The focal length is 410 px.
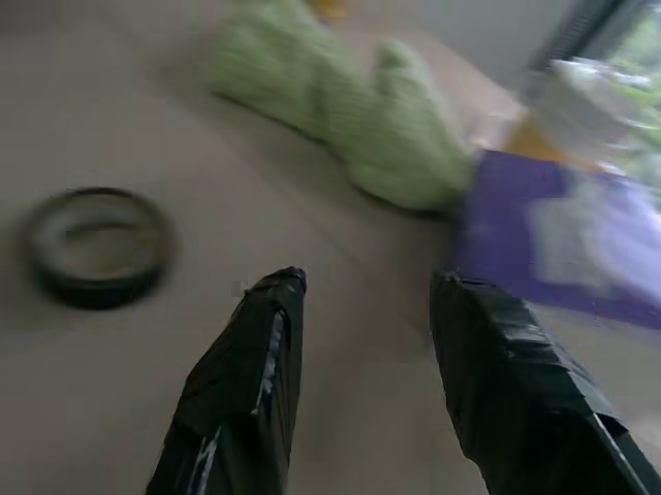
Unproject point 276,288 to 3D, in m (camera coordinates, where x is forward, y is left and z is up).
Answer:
(0.083, 0.010, -0.008)

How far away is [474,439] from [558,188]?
163mm

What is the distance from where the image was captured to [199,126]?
0.243m

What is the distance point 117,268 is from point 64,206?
0.034 m

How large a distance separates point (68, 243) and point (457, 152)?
22.6 cm

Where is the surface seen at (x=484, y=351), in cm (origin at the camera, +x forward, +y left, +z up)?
(6.6, -2.6, -1.7)

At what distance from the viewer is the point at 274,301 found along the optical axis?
0.076m

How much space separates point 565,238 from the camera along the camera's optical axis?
0.172 m

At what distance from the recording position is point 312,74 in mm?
266

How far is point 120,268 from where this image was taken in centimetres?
16.5

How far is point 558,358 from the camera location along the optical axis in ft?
0.198

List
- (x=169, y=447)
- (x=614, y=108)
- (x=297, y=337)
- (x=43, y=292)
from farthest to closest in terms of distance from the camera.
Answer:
1. (x=614, y=108)
2. (x=43, y=292)
3. (x=297, y=337)
4. (x=169, y=447)

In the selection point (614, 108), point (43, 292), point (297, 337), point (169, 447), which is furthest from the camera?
point (614, 108)

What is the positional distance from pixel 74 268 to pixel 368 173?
6.30 inches

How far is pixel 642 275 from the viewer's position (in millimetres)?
162

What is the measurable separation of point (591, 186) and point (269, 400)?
198 millimetres

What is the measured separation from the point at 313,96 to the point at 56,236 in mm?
170

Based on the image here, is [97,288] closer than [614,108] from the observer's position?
Yes

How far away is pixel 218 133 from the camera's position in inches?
9.61

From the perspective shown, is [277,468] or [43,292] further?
[43,292]

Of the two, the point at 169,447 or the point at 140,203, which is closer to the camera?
the point at 169,447

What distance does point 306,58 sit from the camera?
26.9 centimetres

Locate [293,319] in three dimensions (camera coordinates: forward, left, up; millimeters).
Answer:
(80, 6, -14)
